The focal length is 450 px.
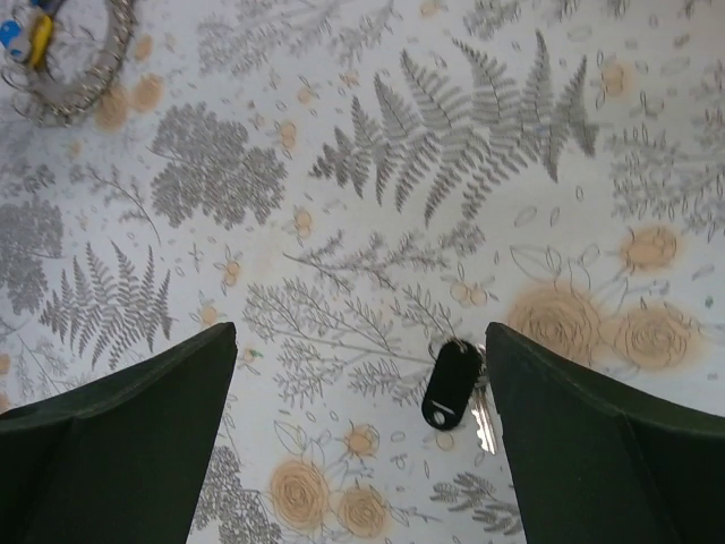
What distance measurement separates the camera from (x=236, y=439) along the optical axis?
0.932ft

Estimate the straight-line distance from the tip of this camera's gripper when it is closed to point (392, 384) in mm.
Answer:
103

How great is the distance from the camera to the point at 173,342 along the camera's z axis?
0.312 m

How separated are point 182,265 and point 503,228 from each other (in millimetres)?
217

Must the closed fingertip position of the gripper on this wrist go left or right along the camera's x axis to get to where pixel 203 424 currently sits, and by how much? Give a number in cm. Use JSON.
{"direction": "left", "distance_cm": 4.2}

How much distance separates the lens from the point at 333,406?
0.842 ft

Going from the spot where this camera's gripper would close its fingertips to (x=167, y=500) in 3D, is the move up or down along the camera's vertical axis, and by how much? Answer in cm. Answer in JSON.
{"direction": "down", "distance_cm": 3.1}

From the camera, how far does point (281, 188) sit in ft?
0.924

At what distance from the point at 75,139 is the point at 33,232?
0.093 meters

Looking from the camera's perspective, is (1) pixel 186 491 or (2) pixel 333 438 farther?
(2) pixel 333 438

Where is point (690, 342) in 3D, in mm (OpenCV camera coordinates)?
(140, 28, 188)

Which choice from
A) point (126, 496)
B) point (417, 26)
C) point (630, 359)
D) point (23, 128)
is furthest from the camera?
point (23, 128)

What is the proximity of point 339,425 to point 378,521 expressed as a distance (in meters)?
0.055

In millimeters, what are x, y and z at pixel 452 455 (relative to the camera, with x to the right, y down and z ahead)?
(46, 91, 227)

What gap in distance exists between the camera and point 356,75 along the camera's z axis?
265mm

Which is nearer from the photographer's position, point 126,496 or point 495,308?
point 126,496

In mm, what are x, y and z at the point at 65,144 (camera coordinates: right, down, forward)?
(-257, -114, 380)

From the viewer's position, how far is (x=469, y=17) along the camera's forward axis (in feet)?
0.779

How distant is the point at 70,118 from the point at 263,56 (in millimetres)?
204

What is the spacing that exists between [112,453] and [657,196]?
222mm

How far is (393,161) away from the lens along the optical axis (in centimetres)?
25.1

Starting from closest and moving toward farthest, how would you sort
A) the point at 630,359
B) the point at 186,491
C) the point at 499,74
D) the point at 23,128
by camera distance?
the point at 186,491, the point at 630,359, the point at 499,74, the point at 23,128

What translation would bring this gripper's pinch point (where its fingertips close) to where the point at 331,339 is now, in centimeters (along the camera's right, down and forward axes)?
(-1.7, 1.7, 11.1)

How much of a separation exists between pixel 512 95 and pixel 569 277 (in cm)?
9.6

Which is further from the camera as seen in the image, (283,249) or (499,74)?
(283,249)

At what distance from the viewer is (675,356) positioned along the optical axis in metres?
0.190

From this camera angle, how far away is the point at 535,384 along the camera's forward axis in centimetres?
10.6
